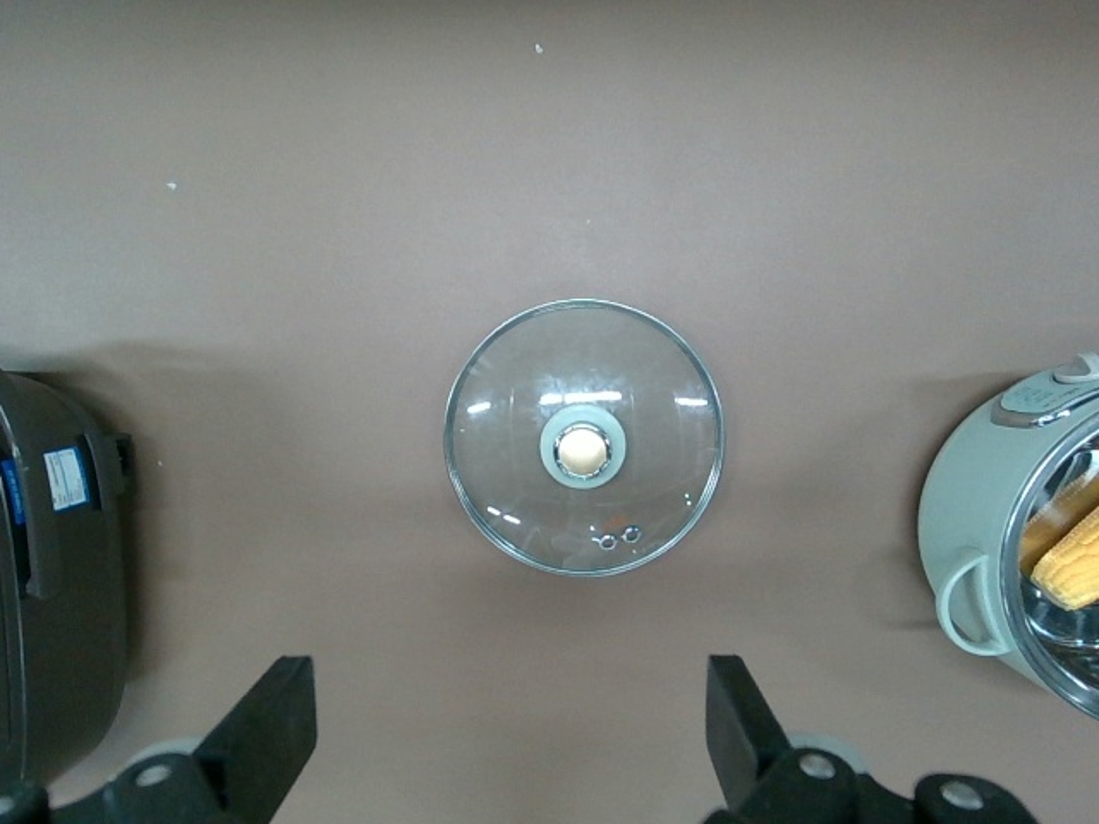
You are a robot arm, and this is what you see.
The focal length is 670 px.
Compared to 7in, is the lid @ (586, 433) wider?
Yes

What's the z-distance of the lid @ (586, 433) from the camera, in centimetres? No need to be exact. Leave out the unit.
53

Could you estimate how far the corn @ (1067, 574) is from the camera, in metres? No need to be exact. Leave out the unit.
0.47

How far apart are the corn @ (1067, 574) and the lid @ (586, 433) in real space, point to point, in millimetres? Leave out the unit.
359

